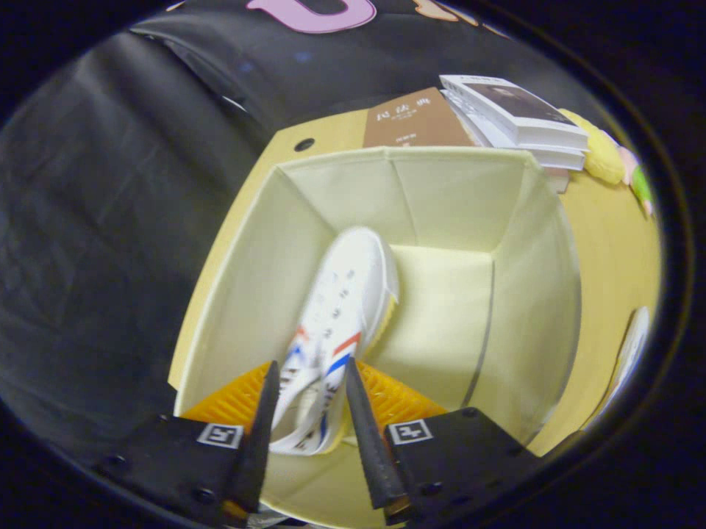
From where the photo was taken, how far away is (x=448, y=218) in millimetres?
199

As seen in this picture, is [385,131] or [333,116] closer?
[385,131]

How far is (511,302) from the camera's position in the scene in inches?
6.32

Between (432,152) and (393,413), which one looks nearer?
(393,413)

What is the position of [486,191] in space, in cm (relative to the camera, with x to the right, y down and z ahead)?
(9.8, -6.0, 14.8)

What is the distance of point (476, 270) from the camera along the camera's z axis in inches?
9.22

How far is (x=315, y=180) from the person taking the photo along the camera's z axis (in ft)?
0.639

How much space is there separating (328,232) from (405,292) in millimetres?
114

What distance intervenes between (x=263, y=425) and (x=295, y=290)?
15.9 cm

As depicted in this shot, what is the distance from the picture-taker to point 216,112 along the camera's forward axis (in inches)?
22.59

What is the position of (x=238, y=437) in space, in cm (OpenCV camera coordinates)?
(-3.5, 6.6, 5.2)

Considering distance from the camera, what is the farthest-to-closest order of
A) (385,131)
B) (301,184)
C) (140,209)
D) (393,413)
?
(140,209)
(385,131)
(301,184)
(393,413)

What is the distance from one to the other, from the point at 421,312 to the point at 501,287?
90 mm

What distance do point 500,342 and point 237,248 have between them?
8.96 inches

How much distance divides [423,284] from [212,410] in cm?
23.1

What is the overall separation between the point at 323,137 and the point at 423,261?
1.510ft

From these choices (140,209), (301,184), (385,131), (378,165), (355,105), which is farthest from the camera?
(355,105)

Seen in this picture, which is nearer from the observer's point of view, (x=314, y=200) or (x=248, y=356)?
(x=248, y=356)

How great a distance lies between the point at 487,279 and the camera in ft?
0.741

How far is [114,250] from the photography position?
396mm

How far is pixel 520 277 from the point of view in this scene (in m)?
0.147

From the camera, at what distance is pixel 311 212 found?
0.767ft

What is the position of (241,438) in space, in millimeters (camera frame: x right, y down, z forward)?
(-34, 67, 53)
